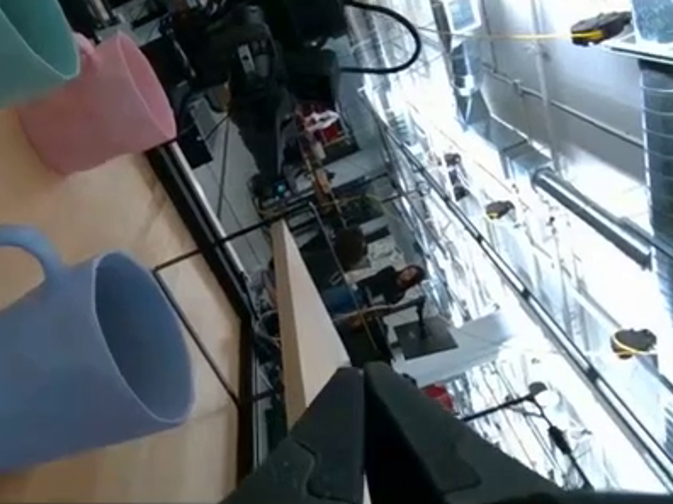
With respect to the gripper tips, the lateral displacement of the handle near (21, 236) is 4.8 inches to the left.
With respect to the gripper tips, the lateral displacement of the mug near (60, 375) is 4.2 inches to the left.
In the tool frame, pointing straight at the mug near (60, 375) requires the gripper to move down.
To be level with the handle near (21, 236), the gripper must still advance 5.0 inches.
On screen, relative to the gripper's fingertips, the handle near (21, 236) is higher.
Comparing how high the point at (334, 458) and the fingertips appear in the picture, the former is lower.
